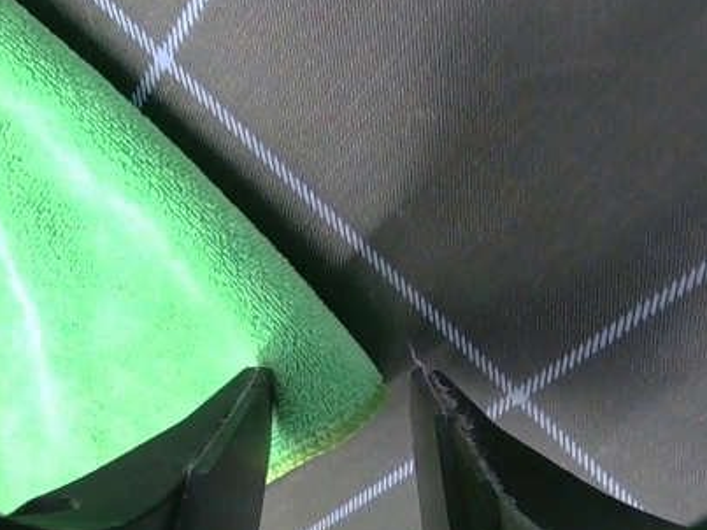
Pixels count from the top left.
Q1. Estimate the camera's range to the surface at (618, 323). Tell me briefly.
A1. 137 millimeters, roughly.

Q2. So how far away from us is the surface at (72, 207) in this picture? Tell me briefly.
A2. Close to 153 millimeters.

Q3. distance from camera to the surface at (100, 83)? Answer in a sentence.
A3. It's roughly 143 millimeters from the lens.

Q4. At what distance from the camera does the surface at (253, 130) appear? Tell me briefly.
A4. Roughly 144 millimeters from the viewpoint.

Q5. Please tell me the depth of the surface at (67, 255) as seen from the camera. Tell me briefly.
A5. Close to 160 millimeters.

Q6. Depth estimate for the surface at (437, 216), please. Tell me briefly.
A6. Approximately 140 millimeters.

